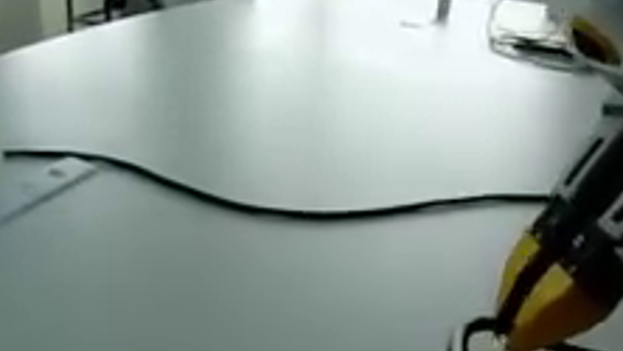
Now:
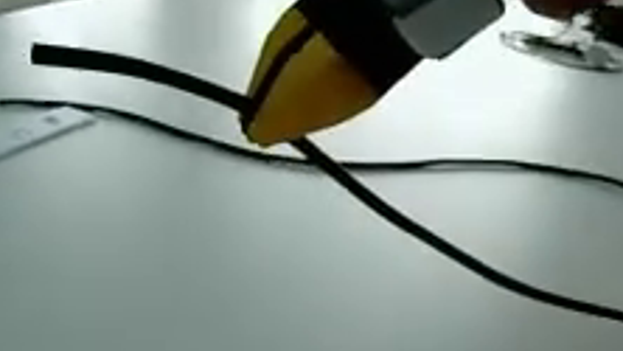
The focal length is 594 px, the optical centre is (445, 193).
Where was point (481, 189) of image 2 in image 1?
[480, 225]
